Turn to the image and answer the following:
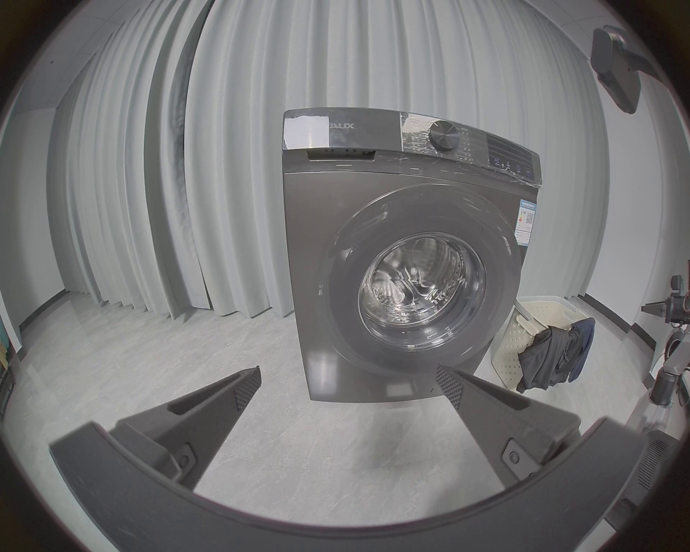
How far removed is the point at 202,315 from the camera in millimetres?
1037

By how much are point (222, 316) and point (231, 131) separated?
104.5cm

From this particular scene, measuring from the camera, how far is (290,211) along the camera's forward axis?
1.112 ft

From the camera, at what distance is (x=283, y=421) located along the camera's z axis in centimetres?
52.3

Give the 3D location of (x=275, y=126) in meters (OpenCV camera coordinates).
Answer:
(-0.316, -0.688, 0.689)

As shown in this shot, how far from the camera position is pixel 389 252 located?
1.223ft

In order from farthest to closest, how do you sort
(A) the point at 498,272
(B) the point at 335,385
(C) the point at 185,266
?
(C) the point at 185,266 > (B) the point at 335,385 > (A) the point at 498,272

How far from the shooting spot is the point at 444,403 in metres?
0.570

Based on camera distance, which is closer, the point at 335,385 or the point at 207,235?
the point at 335,385

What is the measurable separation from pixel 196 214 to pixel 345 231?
3.004 feet

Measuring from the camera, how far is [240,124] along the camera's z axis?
26.44 inches

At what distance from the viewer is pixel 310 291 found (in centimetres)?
40.6

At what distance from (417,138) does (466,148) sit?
0.102m

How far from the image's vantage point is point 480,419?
5.4cm

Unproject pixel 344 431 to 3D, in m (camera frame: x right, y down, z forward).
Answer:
(0.000, 0.508, 0.503)

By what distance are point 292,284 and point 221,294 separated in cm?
86.0

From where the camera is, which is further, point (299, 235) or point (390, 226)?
point (299, 235)
